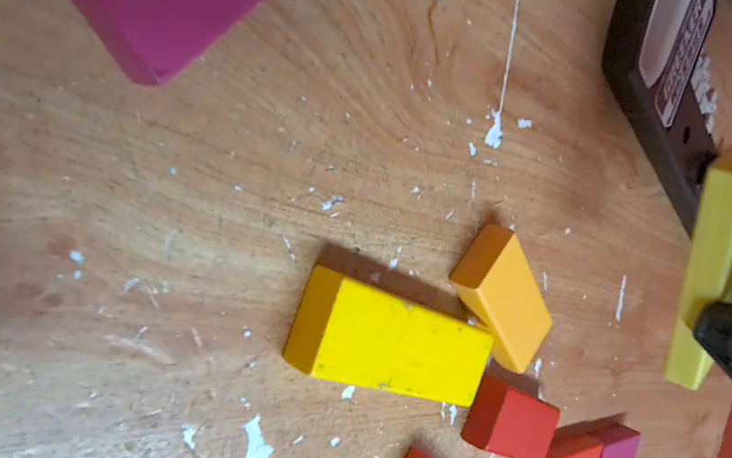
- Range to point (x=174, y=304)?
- Approximately 6.2 in.
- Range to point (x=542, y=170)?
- Approximately 10.5 in.
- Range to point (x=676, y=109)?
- Approximately 12.5 in.
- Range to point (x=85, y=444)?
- Approximately 5.8 in.
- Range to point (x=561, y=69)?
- Approximately 10.2 in.
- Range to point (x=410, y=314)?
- Approximately 7.9 in.
